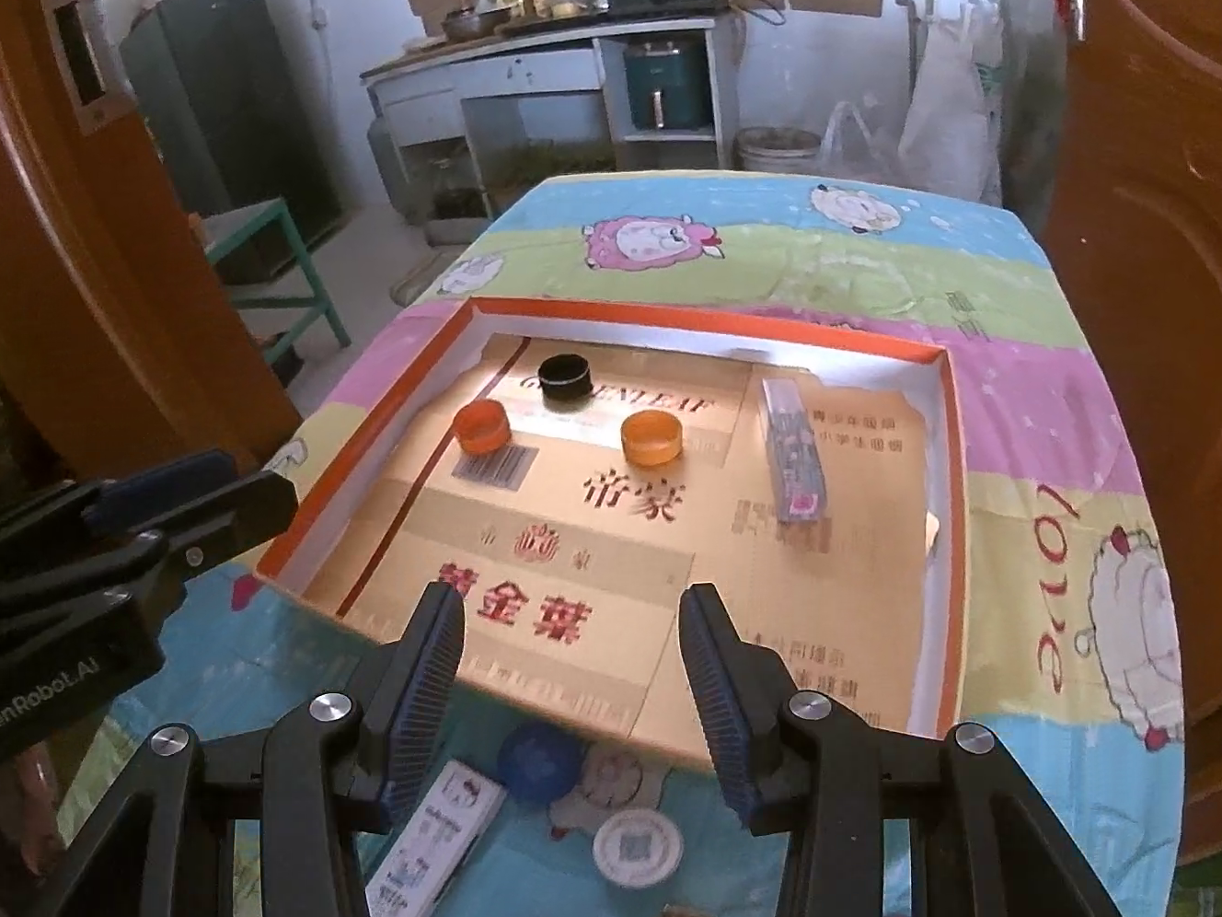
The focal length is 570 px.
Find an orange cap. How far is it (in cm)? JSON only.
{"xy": [481, 425], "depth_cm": 29.9}
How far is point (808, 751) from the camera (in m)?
0.068
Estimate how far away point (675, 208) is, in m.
0.493
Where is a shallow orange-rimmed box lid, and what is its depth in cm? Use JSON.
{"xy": [950, 453], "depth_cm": 22.4}
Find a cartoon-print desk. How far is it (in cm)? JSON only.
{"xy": [1046, 390], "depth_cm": 26.1}
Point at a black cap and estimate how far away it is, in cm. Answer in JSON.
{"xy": [566, 378], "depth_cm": 32.8}
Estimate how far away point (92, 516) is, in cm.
13.2
